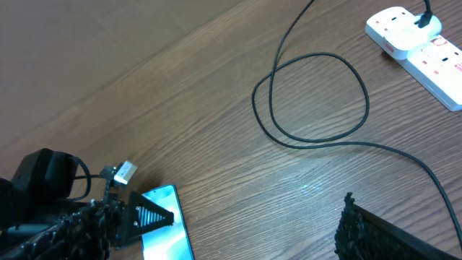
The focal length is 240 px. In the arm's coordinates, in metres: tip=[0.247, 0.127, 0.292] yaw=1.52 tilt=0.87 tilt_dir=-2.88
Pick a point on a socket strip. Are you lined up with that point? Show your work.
Socket strip: at (432, 64)
Going straight down, the gripper lands at: (295, 221)
Offset right in the picture ≈ 0.224 m
Offset up in the picture ≈ 0.222 m
Picture right, in the arm's axes = (cos(yaw), sin(yaw)) = (cos(1.52), sin(1.52)) = (0.051, 0.999)
Picture up, in the arm's axes = (-sin(yaw), cos(yaw)) = (-0.999, 0.051)
Move = offset right * picture right + offset up * picture up = 0.224 * (0.051, 0.999) + 0.222 * (-0.999, 0.051) = (-0.210, 0.235) m
Goal = tip + move = (0.247, 0.127) + (-0.210, 0.235) = (0.037, 0.362) m
Length of the move = sqrt((-0.210)^2 + 0.235^2) = 0.315 m
Lined up (within 0.02 m)? 0.315 >= 0.02, so no
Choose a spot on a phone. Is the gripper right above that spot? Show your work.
Phone: at (166, 241)
Going straight down, the gripper lands at: (295, 221)
Offset right in the picture ≈ -0.224 m
Offset up in the picture ≈ -0.035 m
Picture right, in the arm's axes = (cos(yaw), sin(yaw)) = (cos(1.52), sin(1.52)) = (0.051, 0.999)
Picture up, in the arm's axes = (-sin(yaw), cos(yaw)) = (-0.999, 0.051)
Move = offset right * picture right + offset up * picture up = -0.224 * (0.051, 0.999) + (-0.035) * (-0.999, 0.051) = (0.024, -0.226) m
Goal = tip + move = (0.247, 0.127) + (0.024, -0.226) = (0.271, -0.099) m
Length of the move = sqrt(0.024^2 + (-0.226)^2) = 0.227 m
Lined up (within 0.02 m)? 0.227 >= 0.02, so no
